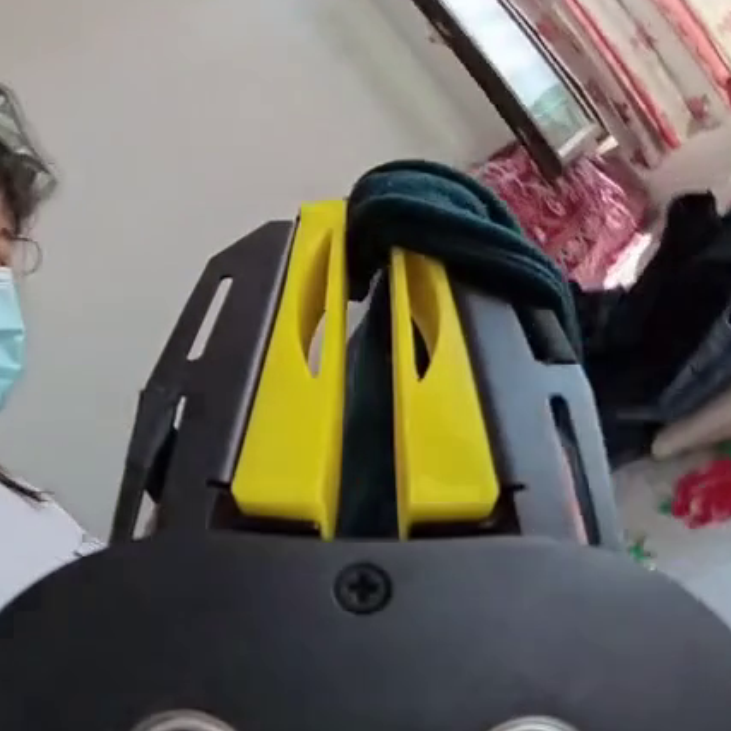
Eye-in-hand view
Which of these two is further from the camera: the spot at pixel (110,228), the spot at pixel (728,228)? the spot at pixel (110,228)
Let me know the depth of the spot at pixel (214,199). roughly 189 cm
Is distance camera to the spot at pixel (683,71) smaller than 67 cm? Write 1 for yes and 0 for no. 0
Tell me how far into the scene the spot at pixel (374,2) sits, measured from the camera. roughly 228 cm
